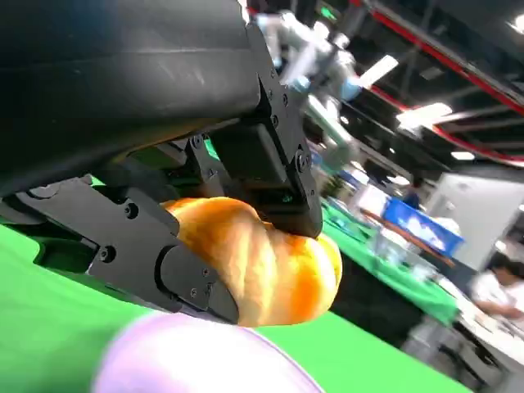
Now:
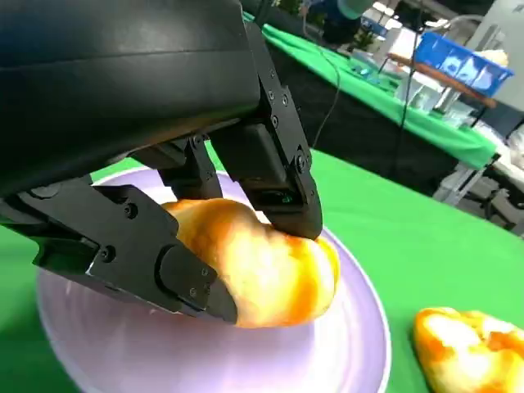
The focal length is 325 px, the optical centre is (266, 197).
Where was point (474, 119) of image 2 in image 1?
[436, 275]
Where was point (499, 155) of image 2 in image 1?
[460, 311]
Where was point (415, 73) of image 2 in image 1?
[383, 229]
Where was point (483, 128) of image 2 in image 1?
[444, 284]
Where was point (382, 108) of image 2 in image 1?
[356, 257]
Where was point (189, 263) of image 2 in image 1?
on the gripper
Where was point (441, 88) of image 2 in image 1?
[406, 245]
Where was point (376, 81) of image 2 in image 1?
[349, 231]
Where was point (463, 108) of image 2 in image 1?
[425, 265]
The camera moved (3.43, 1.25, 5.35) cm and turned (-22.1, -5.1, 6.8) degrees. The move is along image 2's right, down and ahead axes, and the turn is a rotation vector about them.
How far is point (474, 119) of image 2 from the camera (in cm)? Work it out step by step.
Same point in image 1: (436, 275)
Lens distortion: small
With the camera's turn undone = (436, 275) rotated by (22.1, 5.1, -6.8) degrees = (475, 125)
Shift in y = 125 - 119 = 6 px, too small to triangulate
Estimated depth: about 90.1 cm
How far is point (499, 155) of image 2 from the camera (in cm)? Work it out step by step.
Same point in image 1: (460, 311)
Lens distortion: small
With the camera's turn undone = (460, 311) rotated by (22.1, 5.1, -6.8) degrees = (497, 159)
Shift in y = 159 - 155 = 4 px, too small to triangulate
Estimated depth: about 84.3 cm
